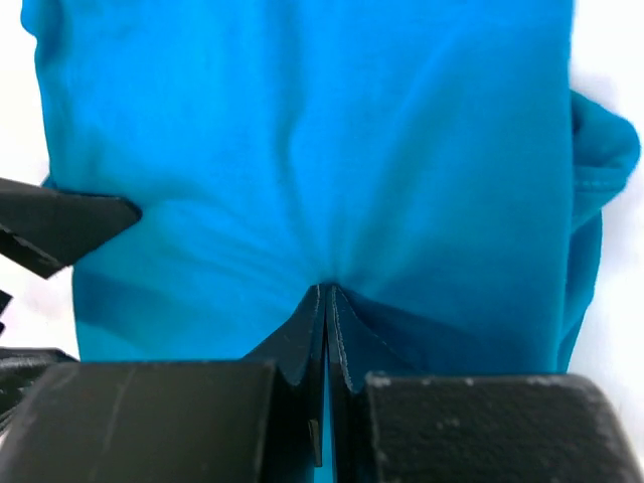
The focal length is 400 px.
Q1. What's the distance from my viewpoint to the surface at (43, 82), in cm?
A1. 19.9 centimeters from the camera.

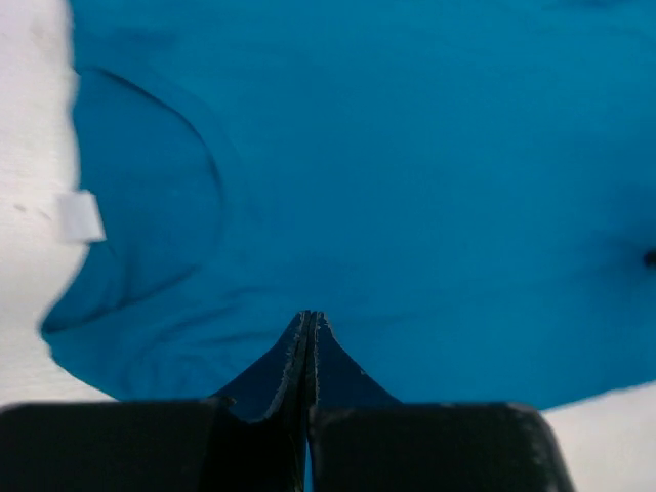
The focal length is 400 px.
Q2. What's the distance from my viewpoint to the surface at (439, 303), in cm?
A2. 31.7 centimeters from the camera.

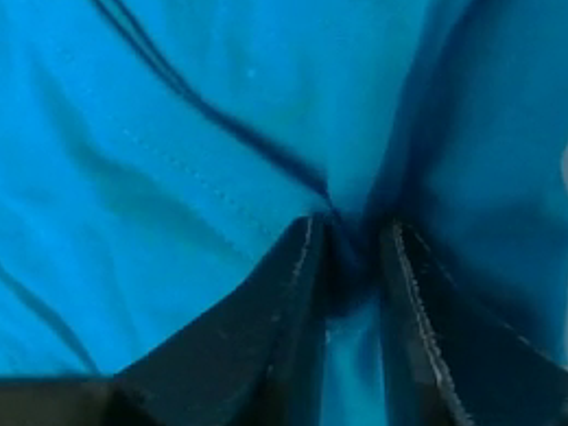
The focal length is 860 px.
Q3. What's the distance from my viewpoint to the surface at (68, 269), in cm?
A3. 19.8 centimeters from the camera.

